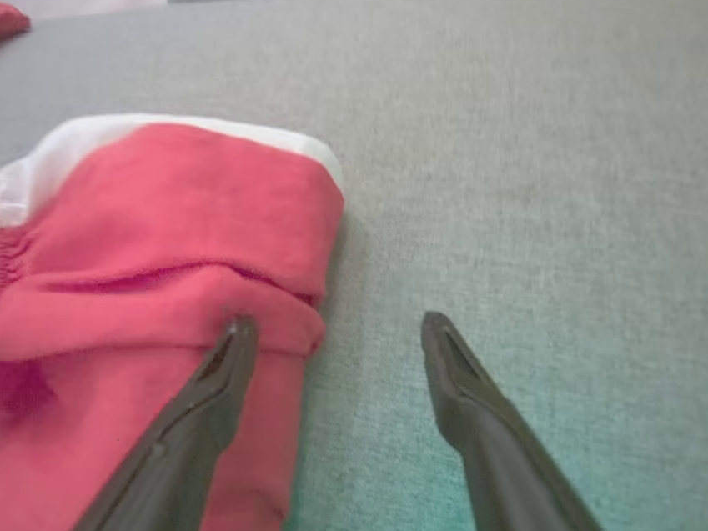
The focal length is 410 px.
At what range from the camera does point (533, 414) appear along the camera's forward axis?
122mm

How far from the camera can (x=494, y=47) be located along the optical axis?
21.8 centimetres

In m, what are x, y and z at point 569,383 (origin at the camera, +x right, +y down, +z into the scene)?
(0.066, 0.036, 0.125)

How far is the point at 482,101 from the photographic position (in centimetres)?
19.4

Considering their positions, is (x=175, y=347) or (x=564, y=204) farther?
(x=564, y=204)

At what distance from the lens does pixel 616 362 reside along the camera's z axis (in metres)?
0.127

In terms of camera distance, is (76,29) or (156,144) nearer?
(156,144)

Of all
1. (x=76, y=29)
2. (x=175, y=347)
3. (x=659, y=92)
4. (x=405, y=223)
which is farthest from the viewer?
(x=76, y=29)

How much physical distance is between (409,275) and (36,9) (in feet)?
5.528

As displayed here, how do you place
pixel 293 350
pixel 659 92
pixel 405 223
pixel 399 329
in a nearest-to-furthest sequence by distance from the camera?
pixel 293 350
pixel 399 329
pixel 405 223
pixel 659 92

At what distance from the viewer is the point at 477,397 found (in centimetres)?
8.0

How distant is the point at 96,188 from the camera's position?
11.5 centimetres

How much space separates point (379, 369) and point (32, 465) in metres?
0.098

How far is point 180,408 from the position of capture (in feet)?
0.243

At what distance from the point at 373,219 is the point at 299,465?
0.094 m

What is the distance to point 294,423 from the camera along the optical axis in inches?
4.48

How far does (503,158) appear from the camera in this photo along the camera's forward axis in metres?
0.173

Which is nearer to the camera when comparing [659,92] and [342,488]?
[342,488]

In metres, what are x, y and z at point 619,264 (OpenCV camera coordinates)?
(0.090, 0.000, 0.143)

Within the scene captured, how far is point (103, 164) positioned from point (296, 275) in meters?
0.065

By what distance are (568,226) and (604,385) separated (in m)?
0.058

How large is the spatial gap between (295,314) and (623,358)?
0.332 ft

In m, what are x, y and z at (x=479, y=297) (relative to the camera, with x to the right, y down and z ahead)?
(0.043, 0.011, 0.143)
